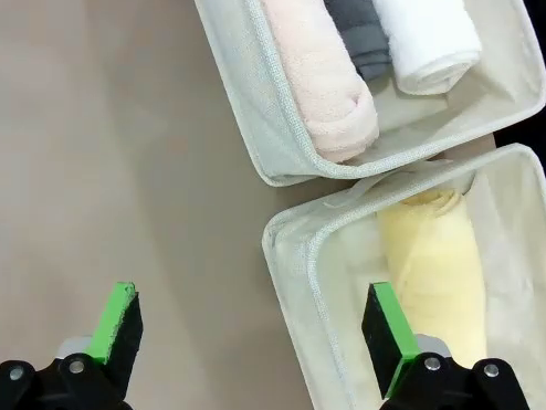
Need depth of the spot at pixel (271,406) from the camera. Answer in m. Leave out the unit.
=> 0.372
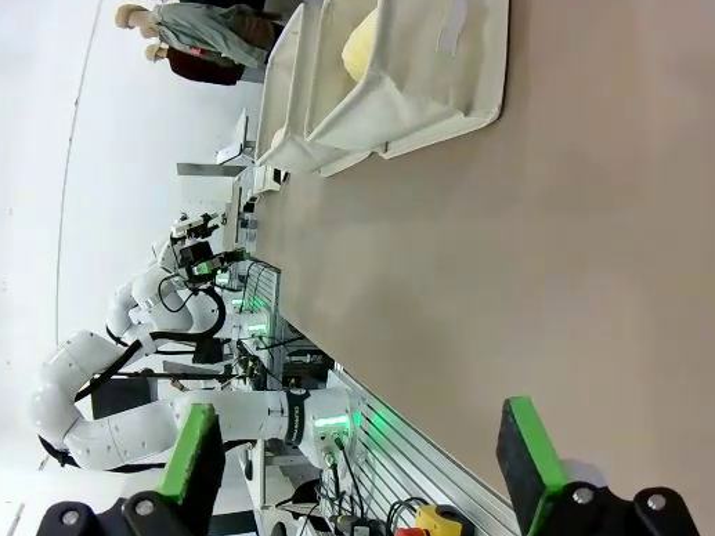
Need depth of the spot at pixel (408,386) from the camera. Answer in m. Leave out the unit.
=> 0.561
